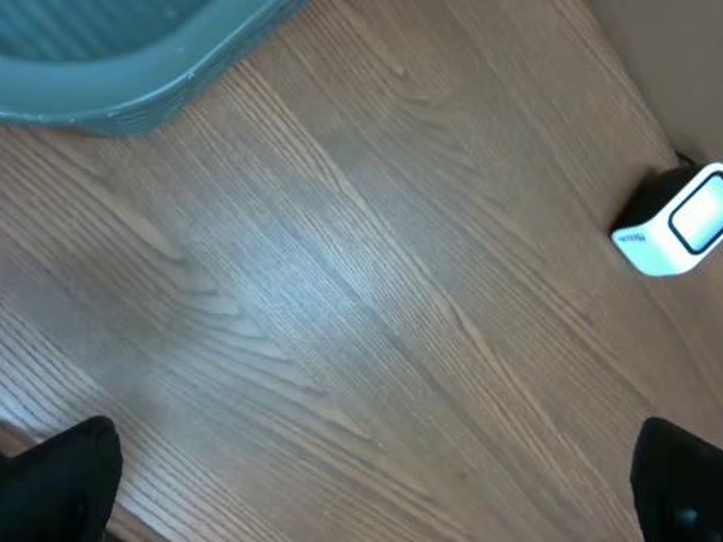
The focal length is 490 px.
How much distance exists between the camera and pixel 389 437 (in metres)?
0.499

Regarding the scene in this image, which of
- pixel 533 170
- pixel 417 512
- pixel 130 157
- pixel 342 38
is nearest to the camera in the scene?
pixel 130 157

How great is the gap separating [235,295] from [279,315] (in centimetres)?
4.4

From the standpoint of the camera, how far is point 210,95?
42.8 centimetres

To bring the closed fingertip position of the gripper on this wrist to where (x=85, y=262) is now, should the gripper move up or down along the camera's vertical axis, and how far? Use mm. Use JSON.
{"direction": "up", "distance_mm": 41}

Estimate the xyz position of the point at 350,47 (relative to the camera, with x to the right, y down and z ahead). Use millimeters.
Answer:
(-11, -216, 473)

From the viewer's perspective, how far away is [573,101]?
572 millimetres

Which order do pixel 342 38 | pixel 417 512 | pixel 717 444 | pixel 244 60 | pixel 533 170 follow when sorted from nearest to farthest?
pixel 244 60
pixel 342 38
pixel 417 512
pixel 533 170
pixel 717 444

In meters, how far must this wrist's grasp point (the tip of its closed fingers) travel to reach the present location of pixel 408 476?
0.455

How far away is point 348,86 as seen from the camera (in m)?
0.473

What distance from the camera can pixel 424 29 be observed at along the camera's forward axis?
50.0cm

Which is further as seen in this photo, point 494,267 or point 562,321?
point 562,321

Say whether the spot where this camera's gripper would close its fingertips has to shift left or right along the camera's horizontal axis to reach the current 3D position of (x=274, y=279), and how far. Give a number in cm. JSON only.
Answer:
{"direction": "left", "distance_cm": 8.0}

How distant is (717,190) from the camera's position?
543 millimetres

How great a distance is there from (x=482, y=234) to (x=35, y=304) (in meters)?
0.422

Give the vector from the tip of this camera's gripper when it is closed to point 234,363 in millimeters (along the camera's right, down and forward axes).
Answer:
(-115, 50, 347)

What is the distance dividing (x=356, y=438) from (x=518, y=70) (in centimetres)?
43.6

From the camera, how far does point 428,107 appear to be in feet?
1.656

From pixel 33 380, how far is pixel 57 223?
0.126 meters

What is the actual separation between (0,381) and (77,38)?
0.911 feet

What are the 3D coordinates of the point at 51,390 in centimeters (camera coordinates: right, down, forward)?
(-24.9, 9.6, 39.3)

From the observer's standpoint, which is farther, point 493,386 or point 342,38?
point 493,386

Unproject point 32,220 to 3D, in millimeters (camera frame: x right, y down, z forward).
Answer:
(-258, -40, 385)

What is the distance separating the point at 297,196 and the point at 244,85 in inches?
4.27

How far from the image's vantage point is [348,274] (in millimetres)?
478

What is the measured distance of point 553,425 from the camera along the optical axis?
57.7cm
